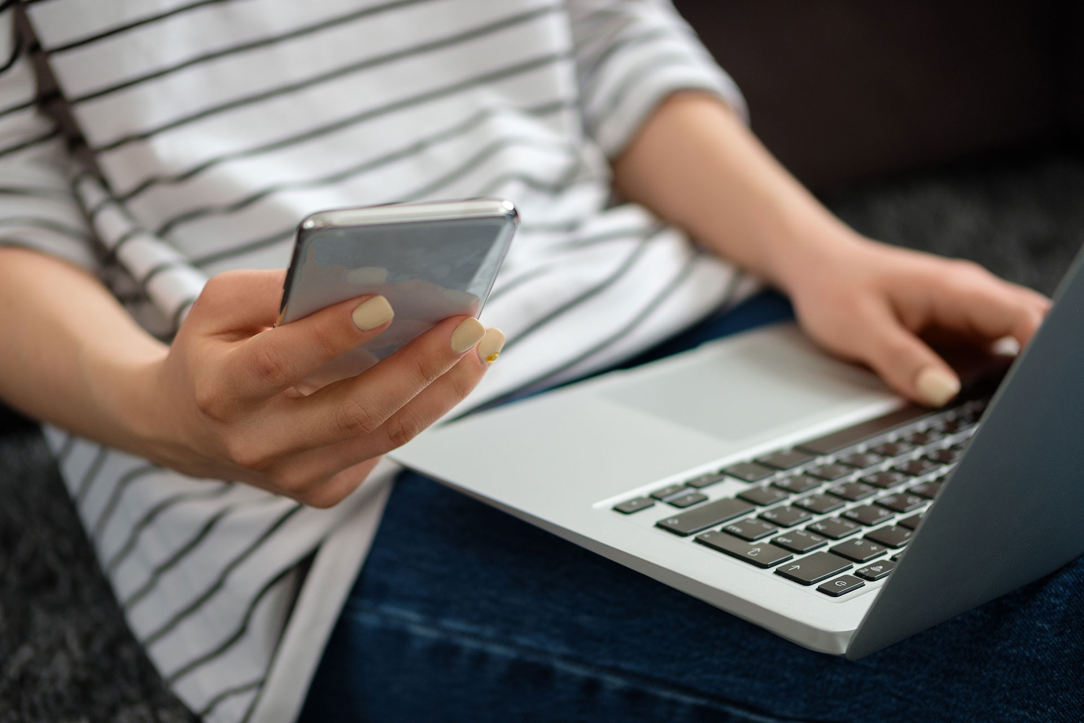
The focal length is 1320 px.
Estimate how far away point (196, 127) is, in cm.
70.3
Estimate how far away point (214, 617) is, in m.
0.658
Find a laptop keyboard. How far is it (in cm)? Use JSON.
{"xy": [825, 500], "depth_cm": 55.2}
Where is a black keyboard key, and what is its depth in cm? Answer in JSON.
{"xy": [863, 430], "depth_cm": 63.8}
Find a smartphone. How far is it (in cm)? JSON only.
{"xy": [397, 268], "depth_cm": 44.0}
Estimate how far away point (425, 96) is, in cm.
78.5
